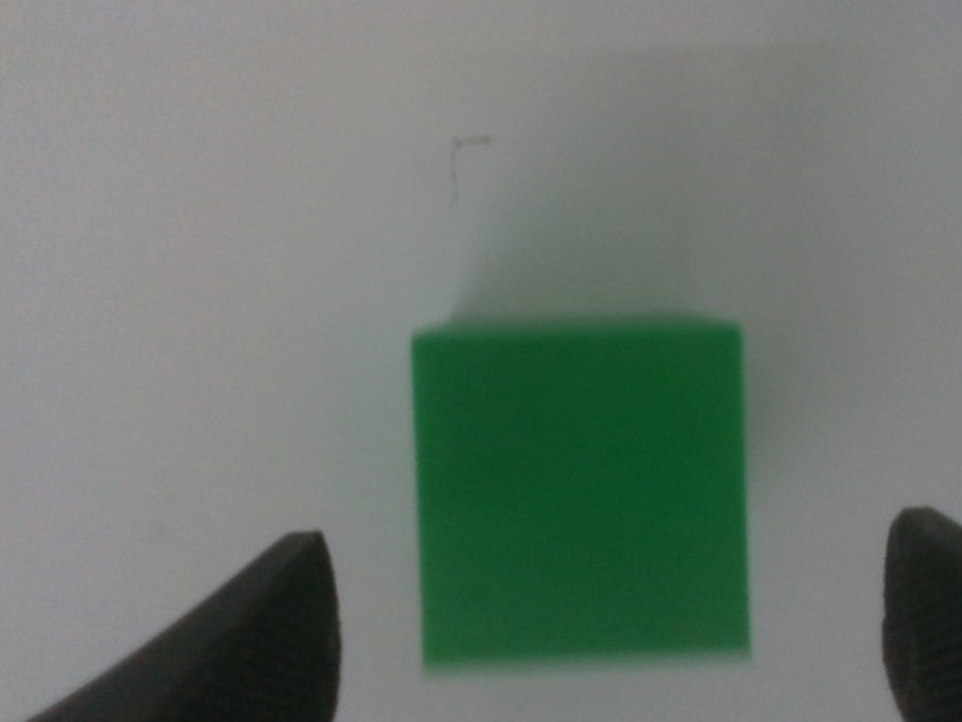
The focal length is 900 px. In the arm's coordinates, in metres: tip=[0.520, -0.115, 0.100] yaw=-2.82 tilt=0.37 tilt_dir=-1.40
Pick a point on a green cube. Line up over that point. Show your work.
Green cube: at (582, 432)
Going straight down, the gripper lands at: (611, 536)
Error right in the picture: about -0.004 m
Error up in the picture: about 0.018 m
Picture right, in the arm's axes = (cos(yaw), sin(yaw)) = (cos(-2.82), sin(-2.82)) = (-0.949, -0.316)
Picture up, in the arm's axes = (-sin(yaw), cos(yaw)) = (0.316, -0.949)
Move = error right * picture right + error up * picture up = -0.004 * (-0.949, -0.316) + 0.018 * (0.316, -0.949) = (0.009, -0.016) m
Target = tip + move = (0.520, -0.115) + (0.009, -0.016) = (0.529, -0.131) m
Length of the move = sqrt(0.009^2 + (-0.016)^2) = 0.018 m
Lined up before moving (within 0.02 m)? 0.018 < 0.02, so yes
